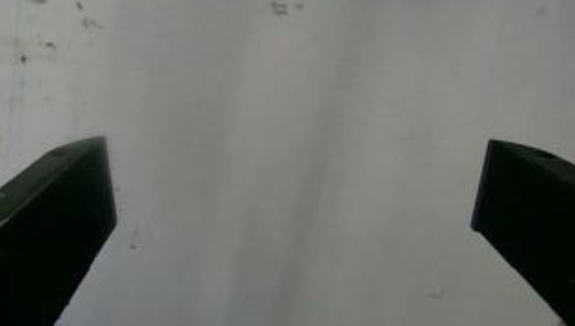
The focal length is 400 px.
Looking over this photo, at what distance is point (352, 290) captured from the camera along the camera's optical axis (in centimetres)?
21.1

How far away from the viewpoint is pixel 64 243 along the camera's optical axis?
0.07 meters

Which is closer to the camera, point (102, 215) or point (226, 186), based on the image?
point (102, 215)

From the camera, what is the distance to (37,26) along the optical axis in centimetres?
19.2

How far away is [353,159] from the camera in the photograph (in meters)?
0.20

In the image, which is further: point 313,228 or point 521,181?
point 313,228

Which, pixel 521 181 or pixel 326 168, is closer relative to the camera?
pixel 521 181

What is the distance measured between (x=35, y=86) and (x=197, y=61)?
0.291ft

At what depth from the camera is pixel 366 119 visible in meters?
0.20

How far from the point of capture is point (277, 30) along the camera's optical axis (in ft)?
0.63

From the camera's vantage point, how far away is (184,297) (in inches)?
8.33

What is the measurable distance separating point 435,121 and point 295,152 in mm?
70

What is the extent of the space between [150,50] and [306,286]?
0.481 ft

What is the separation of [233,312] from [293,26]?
15.1 cm

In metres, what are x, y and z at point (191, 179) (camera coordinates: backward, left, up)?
(-0.203, 0.050, -0.008)

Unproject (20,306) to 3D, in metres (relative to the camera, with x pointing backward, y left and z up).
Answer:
(-0.062, 0.044, -0.024)

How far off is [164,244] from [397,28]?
16.2cm

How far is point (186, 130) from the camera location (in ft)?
0.65

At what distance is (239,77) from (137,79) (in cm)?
5.3

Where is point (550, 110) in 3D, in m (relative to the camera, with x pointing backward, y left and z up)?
(-0.200, -0.126, 0.026)

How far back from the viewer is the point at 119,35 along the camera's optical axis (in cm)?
19.3
